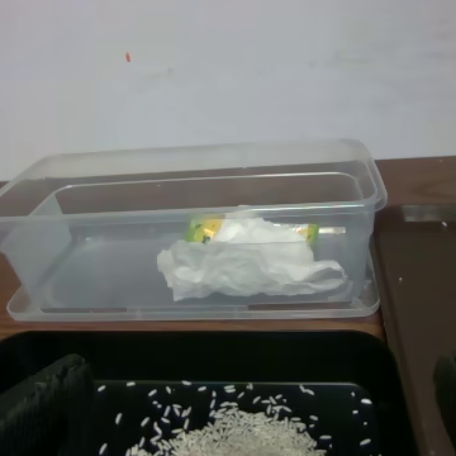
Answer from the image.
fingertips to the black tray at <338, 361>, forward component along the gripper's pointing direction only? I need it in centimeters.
13.8
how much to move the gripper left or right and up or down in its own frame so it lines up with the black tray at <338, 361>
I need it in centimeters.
right by 5.3 and down by 12.9
